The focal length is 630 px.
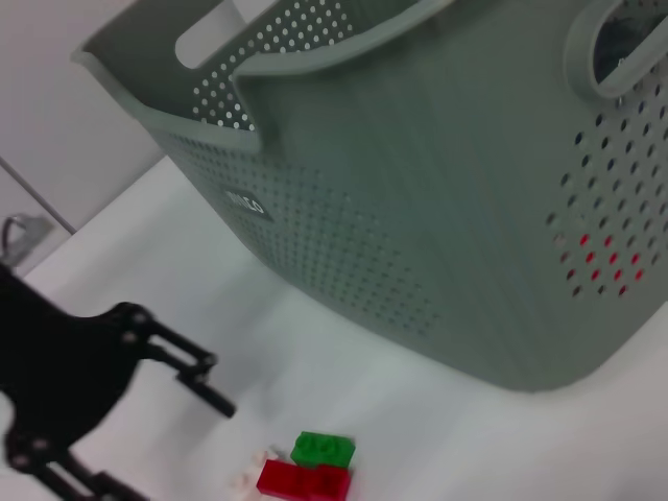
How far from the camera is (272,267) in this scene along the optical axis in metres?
0.46

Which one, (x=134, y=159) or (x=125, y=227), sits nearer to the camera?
(x=125, y=227)

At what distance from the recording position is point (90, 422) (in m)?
0.31

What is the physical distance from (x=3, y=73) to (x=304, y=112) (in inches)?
23.11

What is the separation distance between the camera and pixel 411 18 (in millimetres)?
168

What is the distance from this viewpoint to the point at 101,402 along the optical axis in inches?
12.35

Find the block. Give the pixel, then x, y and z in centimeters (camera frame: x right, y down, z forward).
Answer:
(311, 464), at (-1.5, 11.0, 32.9)

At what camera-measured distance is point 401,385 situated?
34.7cm

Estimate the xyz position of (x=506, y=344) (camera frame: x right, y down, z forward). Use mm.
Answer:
(70, 38, 266)

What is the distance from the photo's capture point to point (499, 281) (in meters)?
0.24

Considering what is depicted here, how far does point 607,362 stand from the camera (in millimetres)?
298

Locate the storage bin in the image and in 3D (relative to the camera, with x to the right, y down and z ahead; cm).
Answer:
(418, 210), at (2.7, -1.5, 22.1)

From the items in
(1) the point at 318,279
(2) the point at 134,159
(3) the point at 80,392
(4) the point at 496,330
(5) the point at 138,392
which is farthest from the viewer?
(2) the point at 134,159

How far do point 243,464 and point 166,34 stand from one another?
30.9 cm

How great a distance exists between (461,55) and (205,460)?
292 mm

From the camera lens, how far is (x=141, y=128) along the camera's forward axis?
0.77 meters

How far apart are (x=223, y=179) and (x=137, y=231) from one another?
0.35 metres

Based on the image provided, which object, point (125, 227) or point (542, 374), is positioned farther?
point (125, 227)

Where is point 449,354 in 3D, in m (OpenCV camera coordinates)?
(0.053, 0.049, 0.308)
